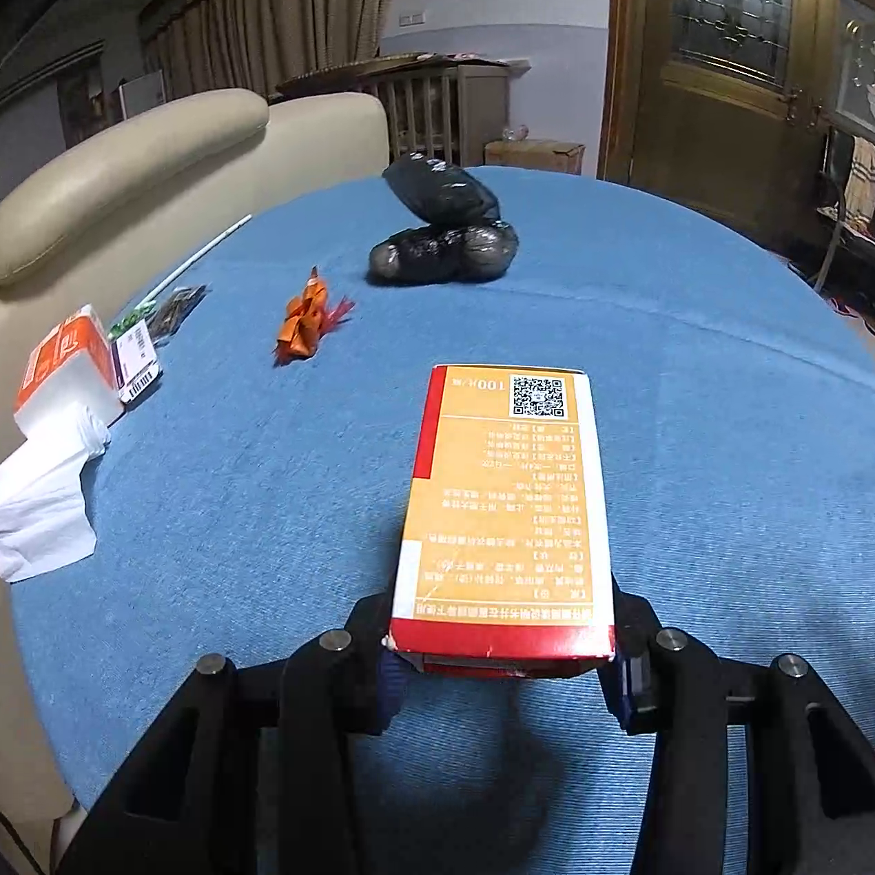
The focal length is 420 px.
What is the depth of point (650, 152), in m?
1.874
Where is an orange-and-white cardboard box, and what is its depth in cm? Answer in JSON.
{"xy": [503, 583], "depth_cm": 8.4}
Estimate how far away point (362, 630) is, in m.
0.081
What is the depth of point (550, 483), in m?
0.099
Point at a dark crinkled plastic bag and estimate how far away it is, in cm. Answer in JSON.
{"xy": [438, 192], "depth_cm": 26.9}
